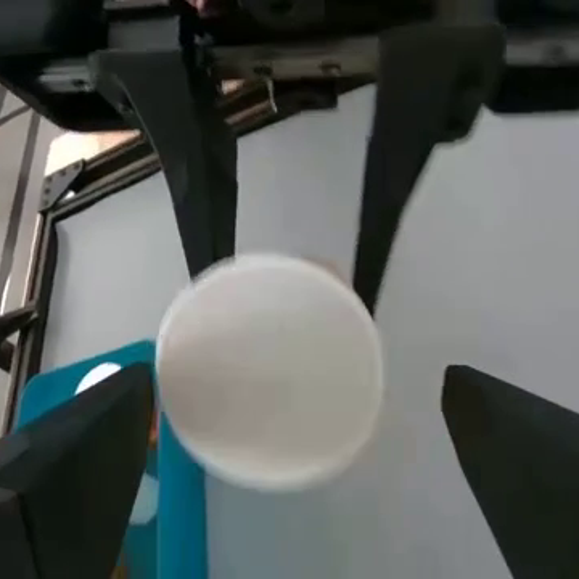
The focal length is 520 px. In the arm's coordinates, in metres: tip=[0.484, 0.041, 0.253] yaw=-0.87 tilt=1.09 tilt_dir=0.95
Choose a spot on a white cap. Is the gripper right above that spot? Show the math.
White cap: at (274, 370)
Spot straight below the gripper: (301, 385)
Offset right in the image ~ 0.000 m
Offset up in the image ~ -0.004 m
Image right, in the arm's axes = (cos(yaw), sin(yaw)) = (cos(-0.87), sin(-0.87)) = (0.645, -0.764)
Image up, in the arm's axes = (-sin(yaw), cos(yaw)) = (0.764, 0.645)
Move = offset right * image right + offset up * image up = 0.000 * (0.645, -0.764) + (-0.004) * (0.764, 0.645) = (-0.003, -0.003) m
Target = tip + move = (0.484, 0.041) + (-0.003, -0.003) = (0.481, 0.038) m
Length of the move = sqrt((-0.003)**2 + (-0.003)**2) = 0.004 m
Lined up (within 0.02 m)? 0.004 < 0.02, so yes
